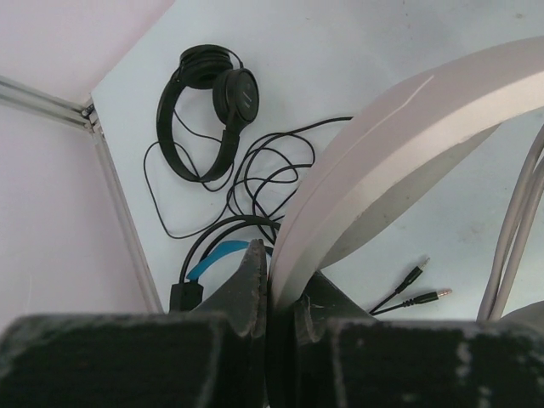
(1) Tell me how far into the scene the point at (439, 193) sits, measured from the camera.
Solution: 14.1 in
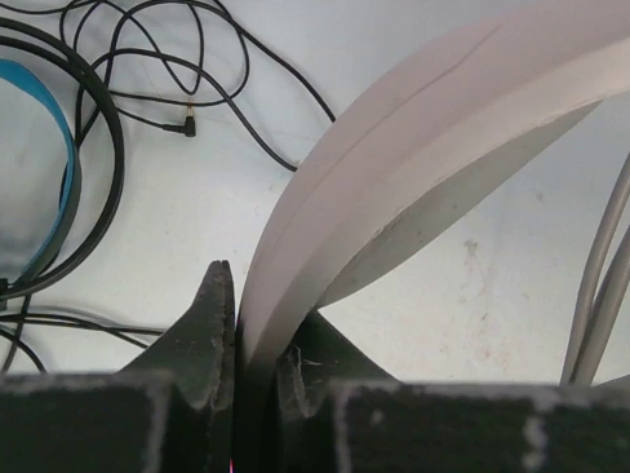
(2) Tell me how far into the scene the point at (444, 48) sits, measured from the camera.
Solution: 3.7 in
